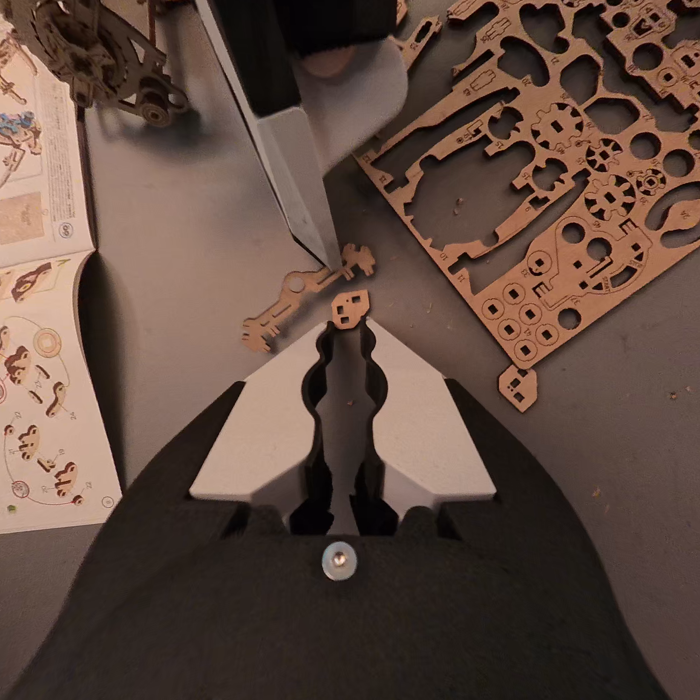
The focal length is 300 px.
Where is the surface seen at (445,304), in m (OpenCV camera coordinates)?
(0.048, -0.023, 0.151)

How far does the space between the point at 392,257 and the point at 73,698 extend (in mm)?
158

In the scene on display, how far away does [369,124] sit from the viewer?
0.360ft

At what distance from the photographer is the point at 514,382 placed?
5.78 inches

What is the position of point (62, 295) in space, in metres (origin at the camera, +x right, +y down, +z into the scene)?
(-0.145, -0.027, 0.153)

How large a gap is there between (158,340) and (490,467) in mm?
169

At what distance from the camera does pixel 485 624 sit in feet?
0.142

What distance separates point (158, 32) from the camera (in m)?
0.172

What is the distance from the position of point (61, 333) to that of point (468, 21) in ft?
0.850

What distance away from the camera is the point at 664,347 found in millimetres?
140

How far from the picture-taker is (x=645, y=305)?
0.142 metres

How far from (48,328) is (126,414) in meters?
0.056

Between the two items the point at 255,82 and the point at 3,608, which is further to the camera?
the point at 3,608

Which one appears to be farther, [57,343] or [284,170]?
[57,343]

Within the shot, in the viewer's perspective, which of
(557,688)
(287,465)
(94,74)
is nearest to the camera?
(557,688)

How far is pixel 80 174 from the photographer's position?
0.556 ft

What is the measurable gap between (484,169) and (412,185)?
3.8cm

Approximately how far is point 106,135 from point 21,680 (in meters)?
0.231

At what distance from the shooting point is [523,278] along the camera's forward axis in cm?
14.4

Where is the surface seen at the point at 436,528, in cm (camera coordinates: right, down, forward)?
(1.8, 3.7, 6.3)

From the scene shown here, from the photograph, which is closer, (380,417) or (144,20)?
(380,417)

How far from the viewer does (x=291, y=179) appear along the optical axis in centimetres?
10.4

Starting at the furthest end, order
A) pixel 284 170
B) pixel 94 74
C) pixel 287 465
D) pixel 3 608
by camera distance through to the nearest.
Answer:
pixel 3 608 → pixel 94 74 → pixel 284 170 → pixel 287 465
